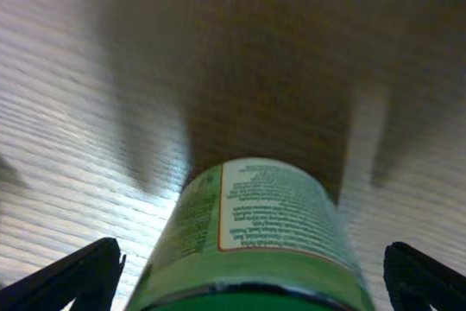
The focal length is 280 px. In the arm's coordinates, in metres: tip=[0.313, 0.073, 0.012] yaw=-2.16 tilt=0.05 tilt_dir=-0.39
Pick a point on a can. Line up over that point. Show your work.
Can: at (253, 251)
Spot straight below the gripper: (251, 211)
Offset right in the image ≈ 0.001 m
Offset up in the image ≈ 0.025 m (as if seen from straight overhead; perspective puts the point's pixel below the landing spot)
Image right, in the arm's axes = (cos(yaw), sin(yaw)) = (cos(-2.16), sin(-2.16)) = (-0.556, -0.831)
Image up, in the arm's axes = (-sin(yaw), cos(yaw)) = (0.831, -0.556)
Move = offset right · image right + offset up · image up = 0.001 · (-0.556, -0.831) + 0.025 · (0.831, -0.556) = (0.020, -0.015) m
New position = tip + move = (0.313, 0.073) + (0.020, -0.015) = (0.333, 0.058) m
Length of the move = √(0.020² + (-0.015)²) = 0.025 m
Already lined up (within 0.02 m)? 0.025 ≥ 0.02, so no
